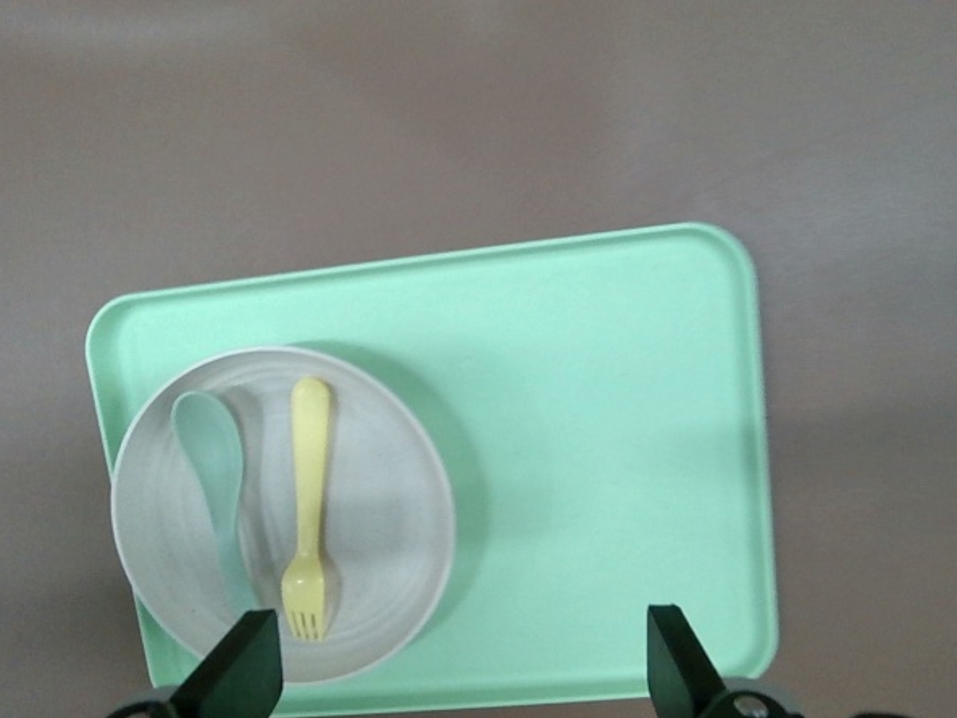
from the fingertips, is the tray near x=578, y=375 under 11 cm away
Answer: no
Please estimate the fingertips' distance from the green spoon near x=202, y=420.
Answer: The green spoon near x=202, y=420 sits 24.4 cm from the gripper's fingertips.
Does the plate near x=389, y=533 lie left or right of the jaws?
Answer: With the gripper as reference, the plate near x=389, y=533 sits to the left.
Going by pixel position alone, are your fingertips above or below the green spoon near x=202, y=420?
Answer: In the camera image, the fingertips are below the green spoon near x=202, y=420.
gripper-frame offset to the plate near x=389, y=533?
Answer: In the end effector's own frame, reaching the plate near x=389, y=533 takes a move of 5.5 cm to the left, 4.7 cm down and 19.8 cm forward.
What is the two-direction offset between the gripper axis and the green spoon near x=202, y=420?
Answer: To line the gripper up with the green spoon near x=202, y=420 in its own frame, it should move 15.6 cm to the left and 2.2 cm up.
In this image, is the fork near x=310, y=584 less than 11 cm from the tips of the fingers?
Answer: no
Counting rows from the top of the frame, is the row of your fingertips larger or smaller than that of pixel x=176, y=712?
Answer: The row number is smaller for the fingertips.
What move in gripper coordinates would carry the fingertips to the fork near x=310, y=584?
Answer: The hand-frame displacement from the fingertips to the fork near x=310, y=584 is 10.1 cm to the left, 7.7 cm down and 19.3 cm forward.
